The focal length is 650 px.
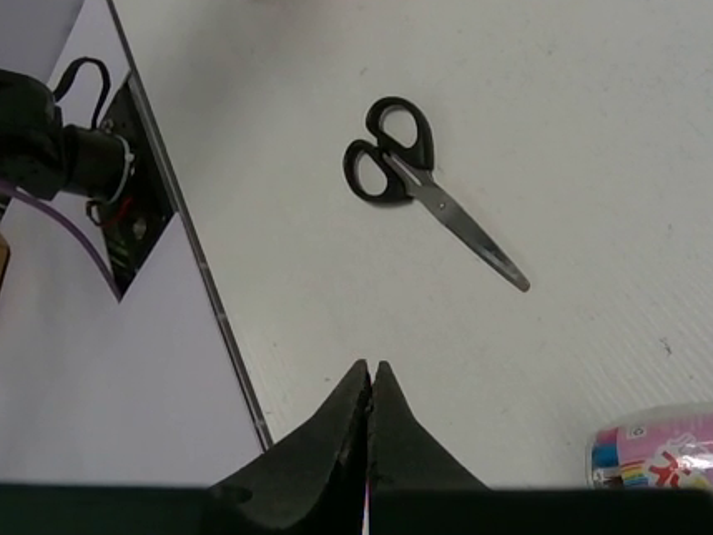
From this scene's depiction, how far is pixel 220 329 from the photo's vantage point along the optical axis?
0.506 m

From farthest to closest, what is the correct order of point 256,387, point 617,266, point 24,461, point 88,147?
point 24,461 > point 88,147 > point 256,387 > point 617,266

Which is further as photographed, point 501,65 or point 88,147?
point 88,147

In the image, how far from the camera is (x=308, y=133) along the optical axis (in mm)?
467

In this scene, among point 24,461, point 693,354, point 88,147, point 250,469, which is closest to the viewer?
point 250,469

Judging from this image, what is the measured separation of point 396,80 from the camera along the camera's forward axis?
410 mm

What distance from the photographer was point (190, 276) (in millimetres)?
549

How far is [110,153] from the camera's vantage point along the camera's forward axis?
612mm

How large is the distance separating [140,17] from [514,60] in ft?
1.643

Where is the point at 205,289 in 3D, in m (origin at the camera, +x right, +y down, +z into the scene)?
(-0.120, 0.019, 0.530)

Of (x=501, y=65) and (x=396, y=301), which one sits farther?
(x=396, y=301)

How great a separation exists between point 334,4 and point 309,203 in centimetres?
14.3

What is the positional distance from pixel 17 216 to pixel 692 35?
86.4cm

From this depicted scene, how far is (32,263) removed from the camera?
0.834 m

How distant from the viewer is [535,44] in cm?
33.8

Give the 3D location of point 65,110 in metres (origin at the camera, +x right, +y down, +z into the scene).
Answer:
(-0.351, -0.189, 0.821)

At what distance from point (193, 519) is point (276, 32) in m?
0.523

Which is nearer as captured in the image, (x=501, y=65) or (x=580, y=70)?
(x=580, y=70)

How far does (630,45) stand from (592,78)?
22 millimetres

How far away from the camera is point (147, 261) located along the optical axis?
23.97 inches

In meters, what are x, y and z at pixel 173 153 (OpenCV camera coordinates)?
(-0.165, -0.102, 0.608)

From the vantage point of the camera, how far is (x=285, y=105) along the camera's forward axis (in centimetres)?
49.3

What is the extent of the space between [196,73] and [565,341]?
0.437 meters
